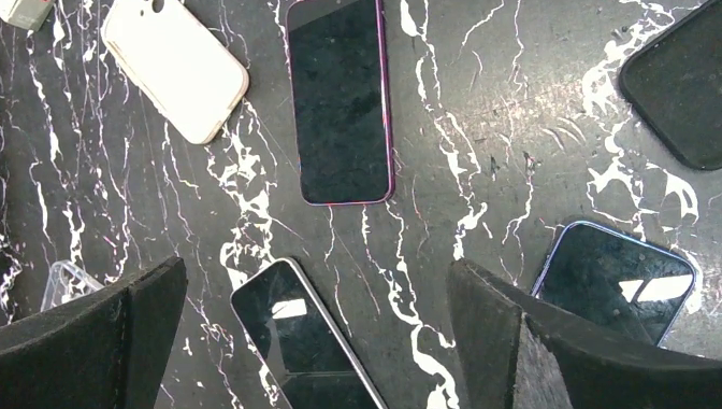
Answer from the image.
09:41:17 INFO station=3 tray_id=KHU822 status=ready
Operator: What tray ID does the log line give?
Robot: KHU822
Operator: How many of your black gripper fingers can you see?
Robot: Two
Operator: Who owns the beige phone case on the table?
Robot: I can't tell from the photo who owns it.
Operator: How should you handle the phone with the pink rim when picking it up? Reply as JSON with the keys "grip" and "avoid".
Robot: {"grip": "hold it gently by its two long edges", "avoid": "pressing hard on the screen"}
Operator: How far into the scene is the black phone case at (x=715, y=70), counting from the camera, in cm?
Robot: 25.3
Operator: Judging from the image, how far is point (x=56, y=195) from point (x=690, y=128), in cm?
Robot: 52.3
